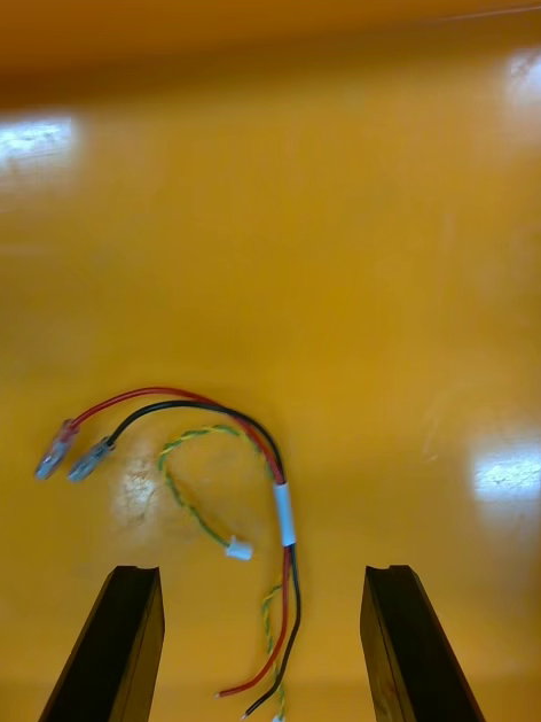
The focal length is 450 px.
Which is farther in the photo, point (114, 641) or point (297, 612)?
point (297, 612)

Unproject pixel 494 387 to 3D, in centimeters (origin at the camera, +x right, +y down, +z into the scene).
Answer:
(6.6, 0.8, 13.4)

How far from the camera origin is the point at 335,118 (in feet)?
0.355

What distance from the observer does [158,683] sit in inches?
7.54

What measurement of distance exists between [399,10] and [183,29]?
1.81 inches

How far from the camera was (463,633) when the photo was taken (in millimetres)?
174

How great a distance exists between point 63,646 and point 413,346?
0.185 metres

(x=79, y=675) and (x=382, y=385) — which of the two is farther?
(x=382, y=385)

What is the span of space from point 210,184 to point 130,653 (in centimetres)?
10.3

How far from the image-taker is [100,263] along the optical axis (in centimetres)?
12.2

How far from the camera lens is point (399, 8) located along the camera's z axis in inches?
3.72

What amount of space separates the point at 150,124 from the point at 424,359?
0.096 m

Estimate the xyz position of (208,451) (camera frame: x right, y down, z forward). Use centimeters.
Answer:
(-2.0, 2.9, 14.5)

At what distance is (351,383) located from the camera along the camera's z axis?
0.441 ft

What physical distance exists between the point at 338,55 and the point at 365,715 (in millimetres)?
244

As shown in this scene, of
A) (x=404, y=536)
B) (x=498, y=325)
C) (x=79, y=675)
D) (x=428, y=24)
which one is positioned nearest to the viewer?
(x=79, y=675)

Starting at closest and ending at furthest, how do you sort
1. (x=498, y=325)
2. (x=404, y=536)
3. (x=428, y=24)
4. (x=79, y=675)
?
(x=79, y=675) < (x=428, y=24) < (x=498, y=325) < (x=404, y=536)

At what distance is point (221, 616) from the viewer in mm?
174

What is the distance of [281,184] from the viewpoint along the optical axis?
11.4 cm

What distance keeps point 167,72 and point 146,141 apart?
0.016 m

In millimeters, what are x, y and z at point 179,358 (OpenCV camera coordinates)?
(-27, -1, 133)

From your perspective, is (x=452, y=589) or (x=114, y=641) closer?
(x=114, y=641)

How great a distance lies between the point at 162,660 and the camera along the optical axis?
0.609 feet
